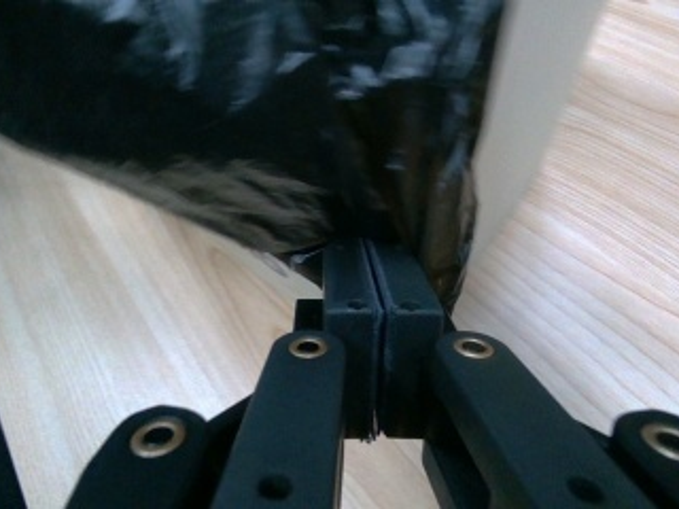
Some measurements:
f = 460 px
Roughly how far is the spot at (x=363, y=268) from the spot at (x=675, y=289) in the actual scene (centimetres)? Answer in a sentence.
The direct distance between the spot at (x=363, y=268) and the spot at (x=675, y=289) works out to 16.3 centimetres.

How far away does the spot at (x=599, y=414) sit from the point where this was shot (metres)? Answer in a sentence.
The range from the camera to the spot at (x=599, y=414) is 0.173 metres.

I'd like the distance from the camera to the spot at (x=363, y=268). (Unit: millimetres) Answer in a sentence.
In camera coordinates, the spot at (x=363, y=268) has a depth of 94 millimetres.

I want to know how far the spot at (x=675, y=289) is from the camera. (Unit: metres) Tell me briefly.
The spot at (x=675, y=289) sits 0.191 metres from the camera.

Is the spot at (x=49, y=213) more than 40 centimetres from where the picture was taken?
No.

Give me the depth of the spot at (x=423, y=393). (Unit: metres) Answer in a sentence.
From the lens, the spot at (x=423, y=393) is about 0.081 metres away.

